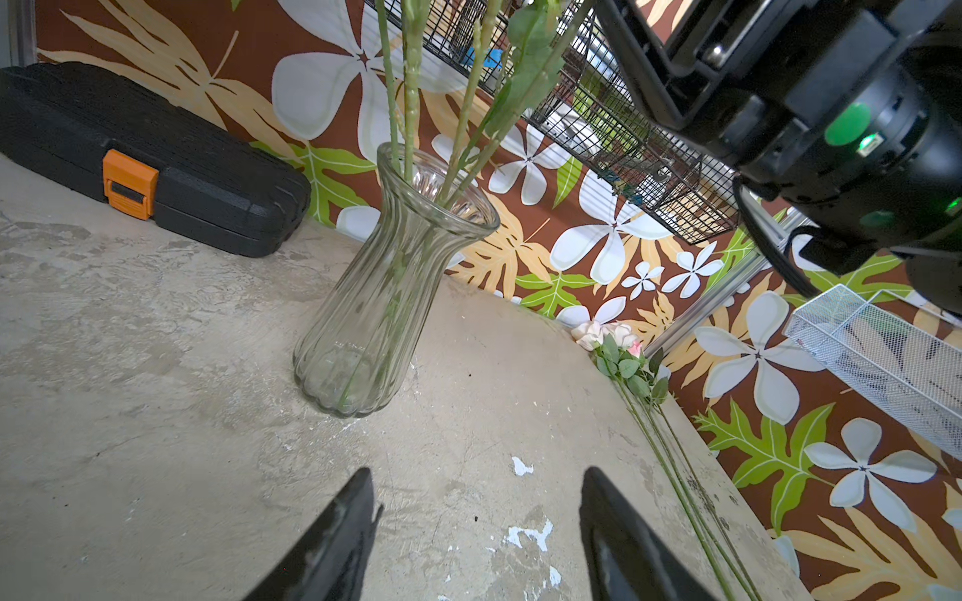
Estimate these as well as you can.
Suppose scene points in front of the lens get negative z values. Which object's z is the minimum of the two, the vase or the orange latch?
the orange latch
From the camera's view, to catch the vase before it topples sideways into the orange latch, put the support on its left or right side?
left
Would telling the robot to swing its gripper leftward in the camera frame send it away from it or toward it, with respect to the orange latch?
toward it
Which direction, right or left, would you tug the black case at (232,199) to get it farther from the middle of the image?
left
If someone wrongly assumed the orange latch and the vase were equally far from the camera, would they overestimate or underestimate how big the orange latch is compared with the vase?
underestimate
